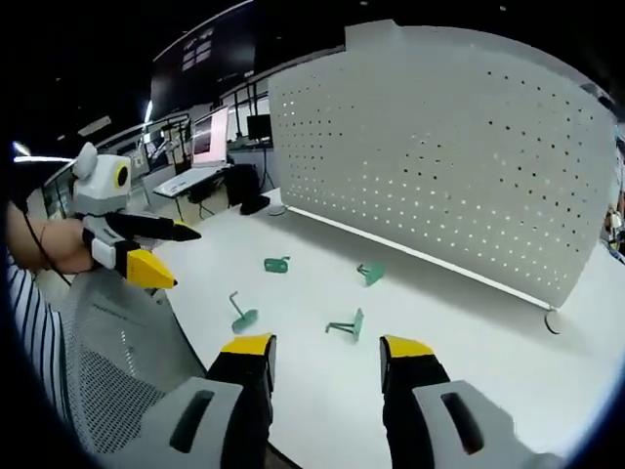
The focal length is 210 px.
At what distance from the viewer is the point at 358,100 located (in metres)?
0.291

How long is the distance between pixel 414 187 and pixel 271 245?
0.970 ft

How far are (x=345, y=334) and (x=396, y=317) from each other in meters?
0.074

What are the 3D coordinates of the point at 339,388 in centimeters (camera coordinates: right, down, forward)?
(1.5, 15.8, 17.8)

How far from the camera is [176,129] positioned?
3.370 metres

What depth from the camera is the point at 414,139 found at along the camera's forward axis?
26.7 centimetres

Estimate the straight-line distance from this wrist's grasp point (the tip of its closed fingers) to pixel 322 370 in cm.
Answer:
11.5

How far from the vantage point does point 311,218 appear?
51.2 cm

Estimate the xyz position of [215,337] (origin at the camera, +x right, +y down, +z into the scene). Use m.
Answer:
(-0.151, 0.134, 0.233)

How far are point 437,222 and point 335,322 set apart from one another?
22.5cm

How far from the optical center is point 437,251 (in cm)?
32.7

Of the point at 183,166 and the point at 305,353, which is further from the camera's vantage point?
the point at 183,166

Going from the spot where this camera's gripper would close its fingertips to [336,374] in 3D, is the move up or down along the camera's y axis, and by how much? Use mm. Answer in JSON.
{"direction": "down", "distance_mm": 93}

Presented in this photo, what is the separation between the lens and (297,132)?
41.4 cm

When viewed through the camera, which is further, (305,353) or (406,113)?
(406,113)

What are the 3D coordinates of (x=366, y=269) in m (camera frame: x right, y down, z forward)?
(0.071, 0.049, 0.341)

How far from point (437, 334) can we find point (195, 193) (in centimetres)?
394.5

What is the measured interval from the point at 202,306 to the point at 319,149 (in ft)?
1.213

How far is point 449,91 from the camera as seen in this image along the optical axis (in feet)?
0.628

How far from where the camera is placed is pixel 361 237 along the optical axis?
1.391 feet

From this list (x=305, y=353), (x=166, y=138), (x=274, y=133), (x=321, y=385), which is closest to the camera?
(x=321, y=385)

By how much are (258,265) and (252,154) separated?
8.327ft

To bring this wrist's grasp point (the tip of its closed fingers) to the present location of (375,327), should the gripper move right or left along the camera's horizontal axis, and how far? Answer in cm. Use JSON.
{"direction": "right", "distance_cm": 5.4}

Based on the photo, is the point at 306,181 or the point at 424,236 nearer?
the point at 424,236

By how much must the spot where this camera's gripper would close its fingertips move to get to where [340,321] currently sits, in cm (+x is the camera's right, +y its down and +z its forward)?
(0.9, 5.2, 12.8)

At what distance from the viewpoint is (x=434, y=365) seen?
6.7 cm

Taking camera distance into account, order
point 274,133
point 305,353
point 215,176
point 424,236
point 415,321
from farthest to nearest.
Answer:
point 215,176
point 274,133
point 424,236
point 415,321
point 305,353
